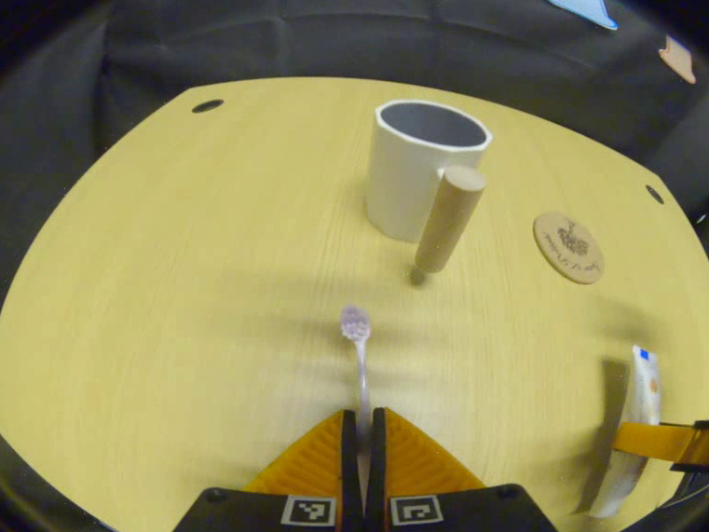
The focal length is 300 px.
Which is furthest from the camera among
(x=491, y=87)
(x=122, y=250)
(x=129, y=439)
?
(x=491, y=87)

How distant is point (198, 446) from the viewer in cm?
14.3

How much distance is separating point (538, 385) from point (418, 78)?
653mm

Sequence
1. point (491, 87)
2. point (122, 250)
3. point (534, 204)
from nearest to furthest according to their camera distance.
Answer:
point (122, 250)
point (534, 204)
point (491, 87)

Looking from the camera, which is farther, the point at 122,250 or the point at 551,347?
the point at 122,250

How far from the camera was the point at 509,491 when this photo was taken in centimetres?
5.5

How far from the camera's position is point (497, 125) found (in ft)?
1.348

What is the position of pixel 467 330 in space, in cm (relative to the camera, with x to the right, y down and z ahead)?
(8.2, 5.2, 20.1)

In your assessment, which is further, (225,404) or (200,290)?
(200,290)

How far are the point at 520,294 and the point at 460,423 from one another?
0.128 m

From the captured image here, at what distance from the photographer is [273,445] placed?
0.489ft

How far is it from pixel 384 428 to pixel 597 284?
0.882ft

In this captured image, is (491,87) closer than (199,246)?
No

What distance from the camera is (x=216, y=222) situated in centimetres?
25.6

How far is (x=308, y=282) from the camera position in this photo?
221mm

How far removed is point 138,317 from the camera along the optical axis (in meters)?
0.196

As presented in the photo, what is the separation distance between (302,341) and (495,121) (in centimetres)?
49.8

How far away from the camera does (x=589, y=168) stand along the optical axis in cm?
37.4

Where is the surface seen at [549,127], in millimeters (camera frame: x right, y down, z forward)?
(390, -334, 449)

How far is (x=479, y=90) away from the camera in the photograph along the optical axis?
1.625 feet

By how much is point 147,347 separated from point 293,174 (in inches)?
9.15

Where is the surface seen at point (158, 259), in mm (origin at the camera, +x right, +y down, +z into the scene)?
(-178, -11, 230)

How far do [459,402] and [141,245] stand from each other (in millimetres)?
316
